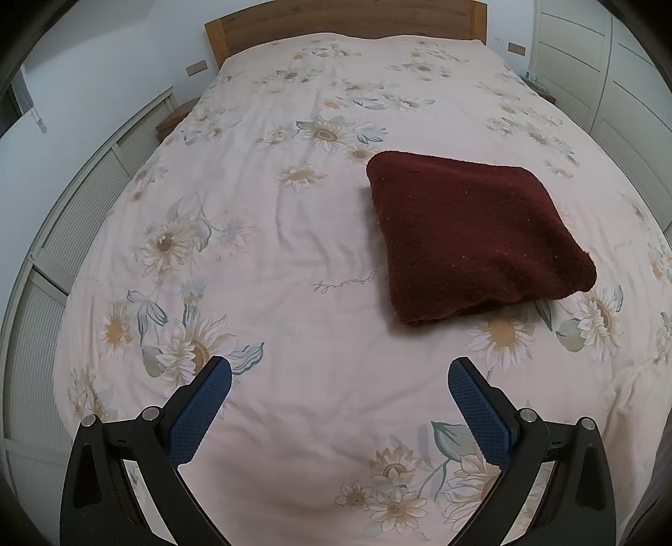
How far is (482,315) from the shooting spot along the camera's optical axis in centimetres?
26.2

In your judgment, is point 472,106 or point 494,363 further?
point 472,106

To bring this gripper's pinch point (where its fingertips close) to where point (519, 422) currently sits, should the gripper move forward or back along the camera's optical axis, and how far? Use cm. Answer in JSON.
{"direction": "back", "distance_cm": 7.2}

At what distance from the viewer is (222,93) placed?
2.697ft

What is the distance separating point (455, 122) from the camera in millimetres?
480

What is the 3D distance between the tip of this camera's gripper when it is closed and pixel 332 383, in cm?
13.5

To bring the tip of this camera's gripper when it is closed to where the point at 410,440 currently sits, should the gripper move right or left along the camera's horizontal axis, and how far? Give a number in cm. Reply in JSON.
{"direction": "right", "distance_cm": 7.2}

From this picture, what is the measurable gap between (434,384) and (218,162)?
0.573m

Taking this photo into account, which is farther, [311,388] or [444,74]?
[444,74]

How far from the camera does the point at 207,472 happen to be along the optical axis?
202 mm

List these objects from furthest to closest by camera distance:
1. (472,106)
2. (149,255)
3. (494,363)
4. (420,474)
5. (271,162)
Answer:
(472,106) → (271,162) → (149,255) → (494,363) → (420,474)

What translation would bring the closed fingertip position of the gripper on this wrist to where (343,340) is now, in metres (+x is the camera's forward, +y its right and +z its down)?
(0.139, 0.008, 0.025)

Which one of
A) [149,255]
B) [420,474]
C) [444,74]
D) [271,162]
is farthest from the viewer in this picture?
[444,74]

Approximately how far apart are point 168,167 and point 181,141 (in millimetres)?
169

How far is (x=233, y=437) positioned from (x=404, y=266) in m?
0.250

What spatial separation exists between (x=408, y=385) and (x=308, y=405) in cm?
10.2

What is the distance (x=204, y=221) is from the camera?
386mm

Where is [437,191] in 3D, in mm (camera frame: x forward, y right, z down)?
(265, 114, -105)

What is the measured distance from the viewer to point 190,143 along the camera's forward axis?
588 mm

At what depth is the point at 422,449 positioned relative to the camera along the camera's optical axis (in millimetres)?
205

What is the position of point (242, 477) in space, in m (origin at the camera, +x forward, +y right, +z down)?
(0.200, -0.097, 0.201)

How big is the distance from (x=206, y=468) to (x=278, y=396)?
0.127 m

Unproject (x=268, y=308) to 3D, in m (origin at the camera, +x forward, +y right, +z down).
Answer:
(0.295, -0.079, 0.029)

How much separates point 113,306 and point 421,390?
48.0cm

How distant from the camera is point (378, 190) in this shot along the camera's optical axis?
301 mm

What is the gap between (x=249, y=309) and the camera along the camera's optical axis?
29.7 centimetres
